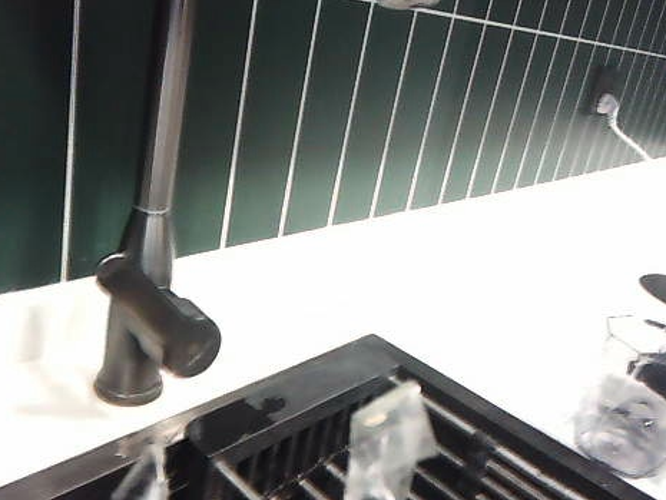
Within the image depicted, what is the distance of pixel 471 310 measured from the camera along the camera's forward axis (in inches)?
28.61

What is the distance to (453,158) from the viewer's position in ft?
2.851

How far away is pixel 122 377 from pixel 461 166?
0.586 m

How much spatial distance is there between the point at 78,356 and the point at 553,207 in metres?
0.875

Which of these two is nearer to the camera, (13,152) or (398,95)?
(13,152)

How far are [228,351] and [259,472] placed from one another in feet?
0.369

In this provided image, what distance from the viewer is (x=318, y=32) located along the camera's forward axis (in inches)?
23.13

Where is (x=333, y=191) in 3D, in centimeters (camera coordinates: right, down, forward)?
(0.0, -6.3, 69.6)

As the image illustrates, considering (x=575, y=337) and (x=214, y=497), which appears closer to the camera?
(x=214, y=497)

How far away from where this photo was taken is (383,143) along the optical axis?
0.734 m

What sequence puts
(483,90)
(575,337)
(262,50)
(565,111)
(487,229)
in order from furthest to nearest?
(565,111)
(487,229)
(483,90)
(575,337)
(262,50)

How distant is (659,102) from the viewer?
1483 millimetres

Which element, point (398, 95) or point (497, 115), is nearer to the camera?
point (398, 95)

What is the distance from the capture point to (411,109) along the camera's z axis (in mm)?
752

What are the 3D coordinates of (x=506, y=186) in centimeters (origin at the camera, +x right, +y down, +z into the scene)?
(27.2, -9.9, 102.8)

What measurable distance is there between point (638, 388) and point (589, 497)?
85mm

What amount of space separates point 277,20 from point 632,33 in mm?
890

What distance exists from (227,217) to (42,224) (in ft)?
0.574

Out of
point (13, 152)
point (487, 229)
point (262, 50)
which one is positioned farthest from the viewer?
point (487, 229)

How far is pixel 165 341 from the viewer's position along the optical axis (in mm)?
384

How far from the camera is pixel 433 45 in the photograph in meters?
0.733

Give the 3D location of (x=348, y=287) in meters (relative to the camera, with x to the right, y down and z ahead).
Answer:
(0.017, 0.041, 0.718)

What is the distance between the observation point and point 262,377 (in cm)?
52.3
